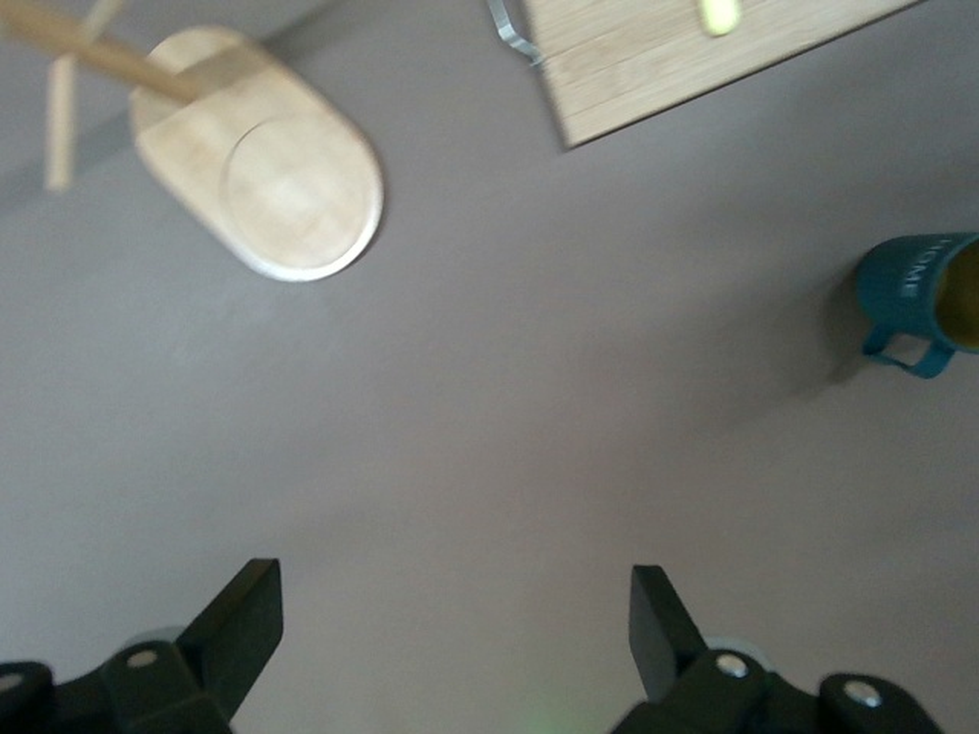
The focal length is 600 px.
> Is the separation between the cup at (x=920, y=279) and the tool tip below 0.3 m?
no
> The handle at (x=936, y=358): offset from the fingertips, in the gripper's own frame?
right: 0.322 m / up: 0.051 m / forward: 0.256 m
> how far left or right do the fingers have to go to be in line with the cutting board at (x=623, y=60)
right: 0.106 m
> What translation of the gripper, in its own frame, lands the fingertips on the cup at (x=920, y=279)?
right: 0.304 m / up: 0.106 m / forward: 0.253 m
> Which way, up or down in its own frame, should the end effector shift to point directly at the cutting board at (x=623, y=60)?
up
